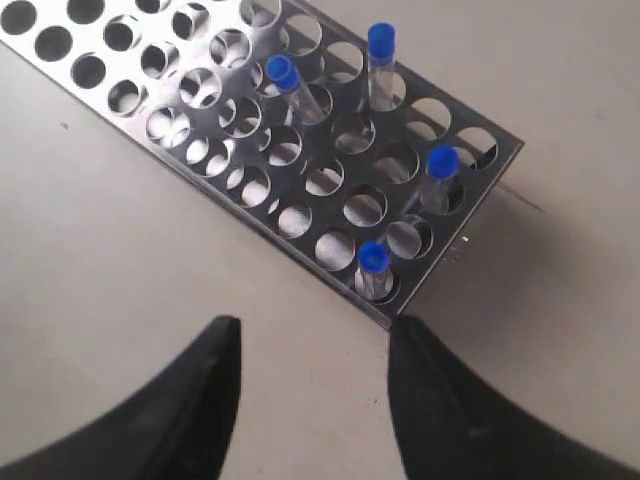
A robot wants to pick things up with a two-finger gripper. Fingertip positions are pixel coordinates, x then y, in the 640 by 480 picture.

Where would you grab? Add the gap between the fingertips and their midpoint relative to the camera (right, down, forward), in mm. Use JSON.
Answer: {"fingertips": [[397, 181], [474, 179]], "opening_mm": 35, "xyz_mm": [54, -18, 228]}

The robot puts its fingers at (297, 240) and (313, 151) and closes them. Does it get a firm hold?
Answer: No

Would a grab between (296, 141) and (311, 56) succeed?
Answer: Yes

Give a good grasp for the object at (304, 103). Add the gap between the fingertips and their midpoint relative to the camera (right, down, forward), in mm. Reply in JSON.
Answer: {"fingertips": [[288, 130], [302, 66]], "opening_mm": 33, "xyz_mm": [-11, -59, 240]}

